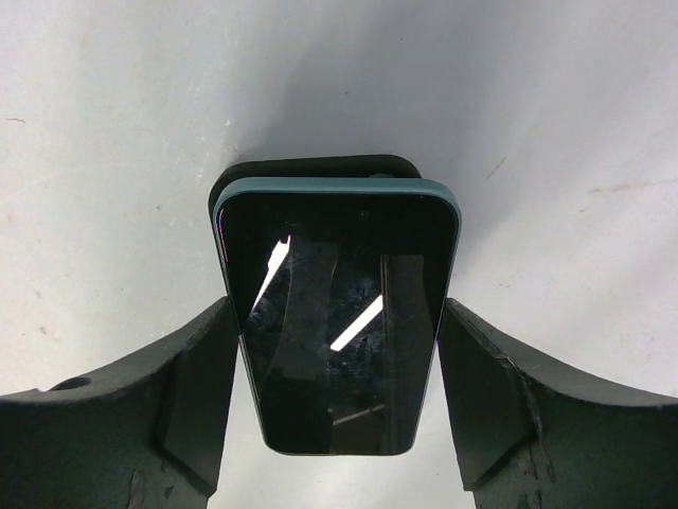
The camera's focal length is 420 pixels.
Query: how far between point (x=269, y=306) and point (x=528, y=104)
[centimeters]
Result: 10.9 centimeters
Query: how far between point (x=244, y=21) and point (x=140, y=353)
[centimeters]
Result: 9.8 centimeters
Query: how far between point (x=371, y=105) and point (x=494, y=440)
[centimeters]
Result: 10.4 centimeters
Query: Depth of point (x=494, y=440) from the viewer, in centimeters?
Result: 9.2 centimeters
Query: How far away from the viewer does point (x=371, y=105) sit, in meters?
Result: 0.136 meters
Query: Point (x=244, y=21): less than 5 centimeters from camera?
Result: Nope
